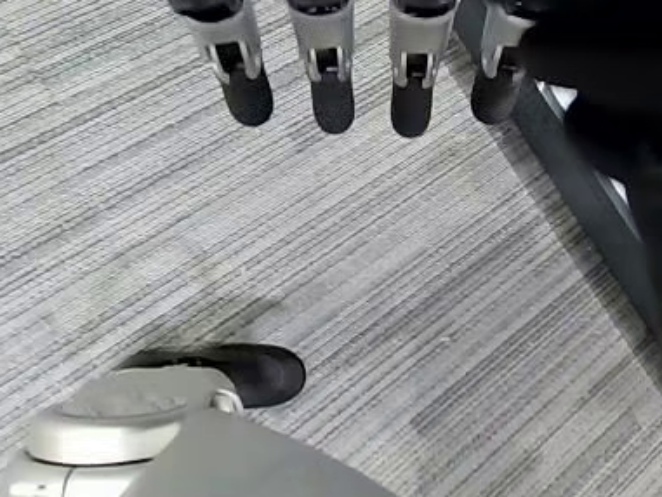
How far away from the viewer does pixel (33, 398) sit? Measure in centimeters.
57.7

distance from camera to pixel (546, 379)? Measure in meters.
0.667

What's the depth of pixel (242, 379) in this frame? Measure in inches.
23.1

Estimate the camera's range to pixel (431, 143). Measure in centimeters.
68.4

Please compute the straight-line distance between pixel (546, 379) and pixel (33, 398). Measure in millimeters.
568

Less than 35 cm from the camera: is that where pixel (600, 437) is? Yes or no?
No.

